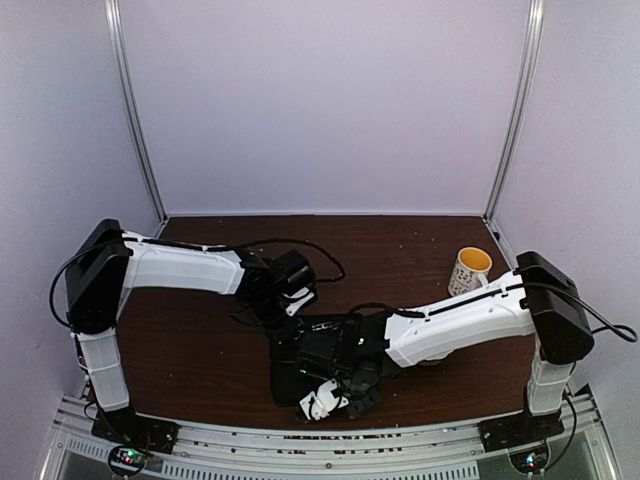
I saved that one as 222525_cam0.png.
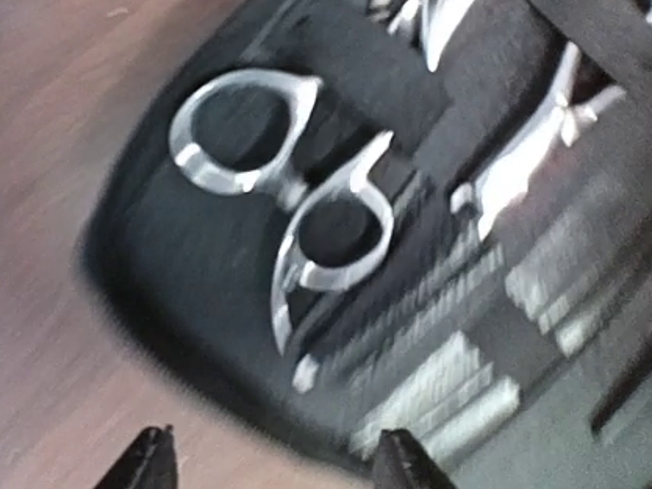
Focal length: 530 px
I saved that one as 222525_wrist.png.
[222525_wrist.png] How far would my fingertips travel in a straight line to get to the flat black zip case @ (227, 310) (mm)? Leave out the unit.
49
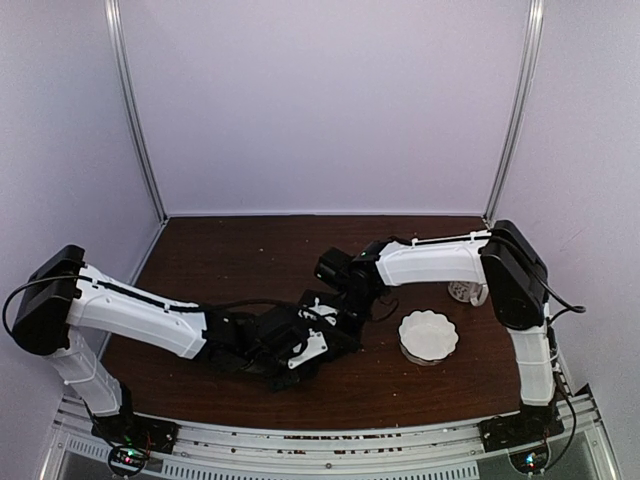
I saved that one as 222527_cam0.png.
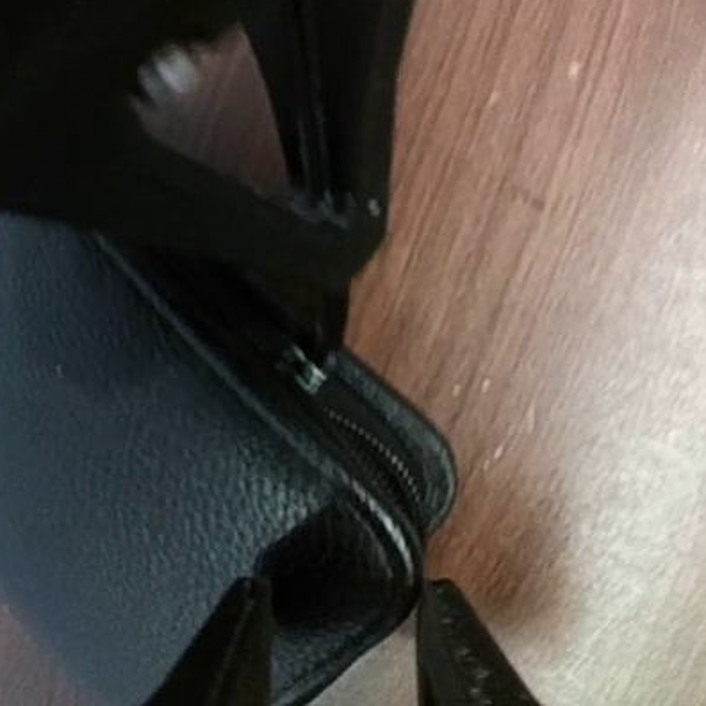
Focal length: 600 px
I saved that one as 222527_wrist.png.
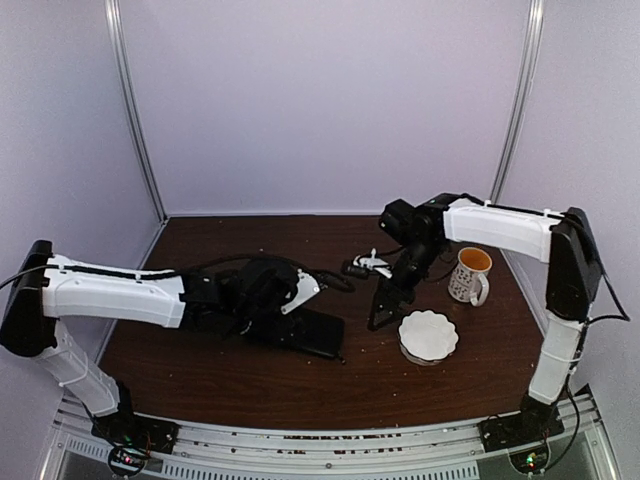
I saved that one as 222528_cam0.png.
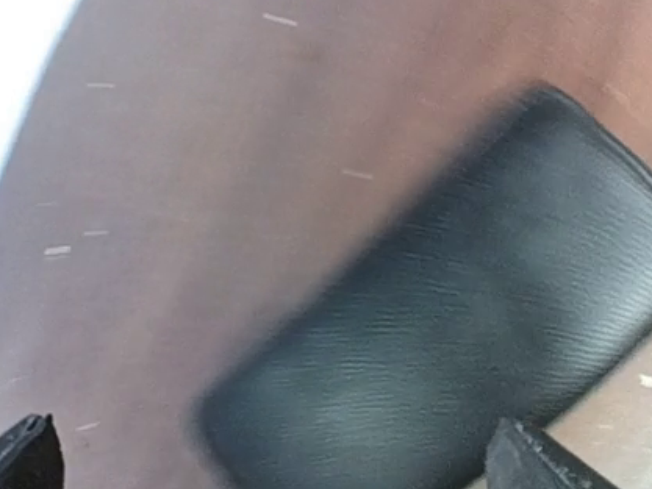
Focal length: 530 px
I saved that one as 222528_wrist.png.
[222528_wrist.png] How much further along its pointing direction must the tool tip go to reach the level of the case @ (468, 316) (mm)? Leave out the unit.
86
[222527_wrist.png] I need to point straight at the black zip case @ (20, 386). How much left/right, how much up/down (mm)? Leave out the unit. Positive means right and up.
(-71, 20)
